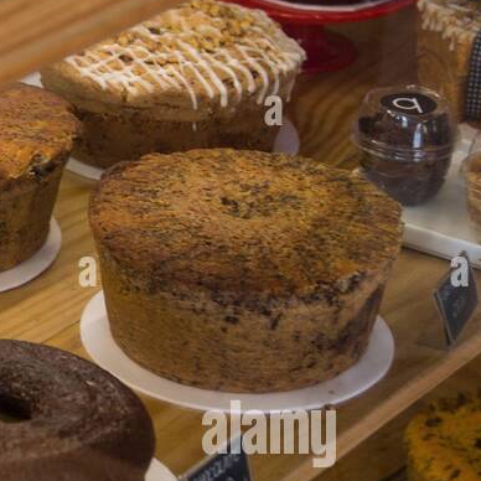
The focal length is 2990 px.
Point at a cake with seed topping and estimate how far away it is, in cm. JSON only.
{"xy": [242, 265], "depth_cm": 225.3}
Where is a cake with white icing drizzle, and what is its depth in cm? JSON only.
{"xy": [180, 82], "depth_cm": 242.5}
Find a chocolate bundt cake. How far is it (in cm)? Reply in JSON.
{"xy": [0, 460], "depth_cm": 203.9}
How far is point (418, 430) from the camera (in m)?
2.72
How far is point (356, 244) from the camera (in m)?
2.29
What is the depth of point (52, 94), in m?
2.39
